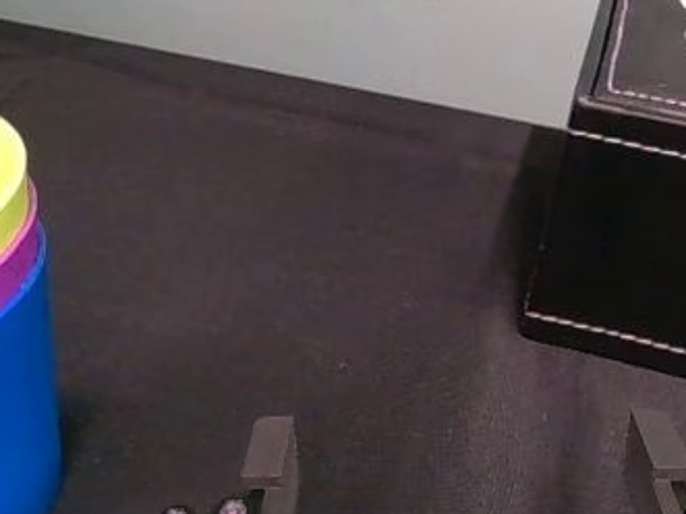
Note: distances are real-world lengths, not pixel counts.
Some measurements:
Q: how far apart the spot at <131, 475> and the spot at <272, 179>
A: That's roughly 0.15 m.
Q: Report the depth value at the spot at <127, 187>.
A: Its depth is about 0.35 m.
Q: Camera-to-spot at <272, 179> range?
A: Its depth is about 0.36 m.
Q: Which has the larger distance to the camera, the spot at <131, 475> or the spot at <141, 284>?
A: The spot at <141, 284>.
